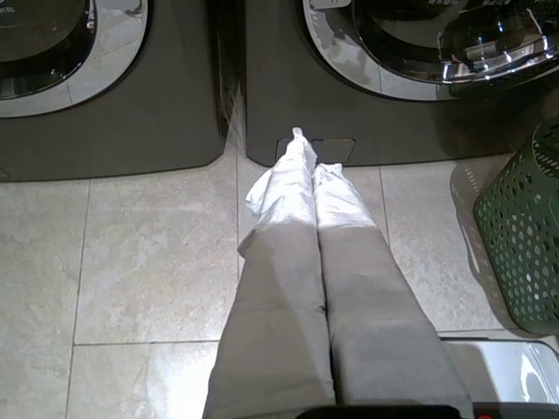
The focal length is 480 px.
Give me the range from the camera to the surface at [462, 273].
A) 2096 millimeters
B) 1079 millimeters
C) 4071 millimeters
B)
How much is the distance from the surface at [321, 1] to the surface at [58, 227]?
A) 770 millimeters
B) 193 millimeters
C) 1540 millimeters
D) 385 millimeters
A)
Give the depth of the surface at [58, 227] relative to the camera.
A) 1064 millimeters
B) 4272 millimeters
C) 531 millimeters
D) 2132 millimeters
A)
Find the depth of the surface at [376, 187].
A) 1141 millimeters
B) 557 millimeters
A)
